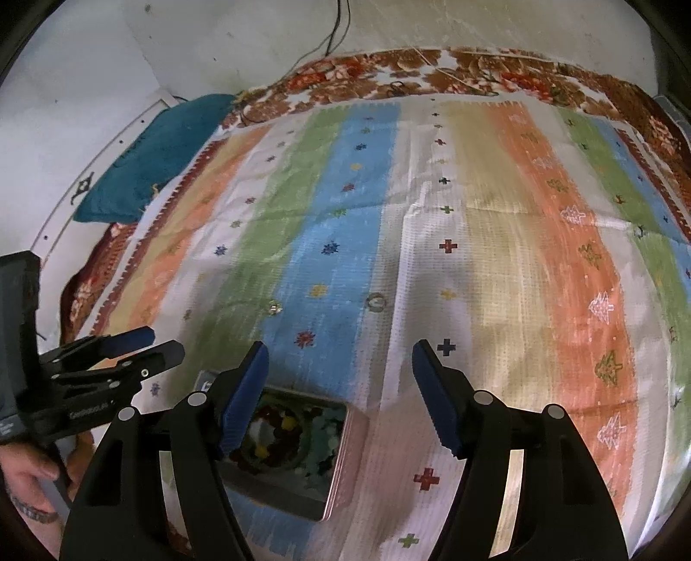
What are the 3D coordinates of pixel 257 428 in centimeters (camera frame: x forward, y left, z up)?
(22.2, 8.6, -14.4)

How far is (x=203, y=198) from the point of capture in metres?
0.50

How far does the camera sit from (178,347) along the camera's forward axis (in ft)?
0.51

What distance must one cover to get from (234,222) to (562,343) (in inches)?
19.11

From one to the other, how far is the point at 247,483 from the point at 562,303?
1.137 feet

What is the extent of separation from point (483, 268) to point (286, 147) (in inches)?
18.11

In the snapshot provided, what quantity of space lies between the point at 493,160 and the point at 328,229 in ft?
0.91

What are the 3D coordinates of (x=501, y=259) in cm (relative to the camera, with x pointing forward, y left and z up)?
(24.9, -16.8, 2.5)

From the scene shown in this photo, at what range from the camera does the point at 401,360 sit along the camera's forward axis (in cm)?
22.8

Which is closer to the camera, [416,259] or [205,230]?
[416,259]

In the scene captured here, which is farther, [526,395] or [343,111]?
[343,111]

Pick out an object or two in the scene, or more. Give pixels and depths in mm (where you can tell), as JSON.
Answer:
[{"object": "pale blue bead bracelet", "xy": [322, 436]}, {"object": "small gold ring", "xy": [274, 307]}, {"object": "square metal tin", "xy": [337, 466], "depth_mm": 137}, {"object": "silver ring", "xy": [375, 301]}]

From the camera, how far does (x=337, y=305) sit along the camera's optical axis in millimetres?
279

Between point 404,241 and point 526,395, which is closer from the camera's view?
point 526,395

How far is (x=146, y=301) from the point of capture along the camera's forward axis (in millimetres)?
376

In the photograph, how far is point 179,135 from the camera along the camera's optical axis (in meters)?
0.64

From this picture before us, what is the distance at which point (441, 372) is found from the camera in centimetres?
9.1

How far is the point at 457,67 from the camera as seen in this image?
0.52m
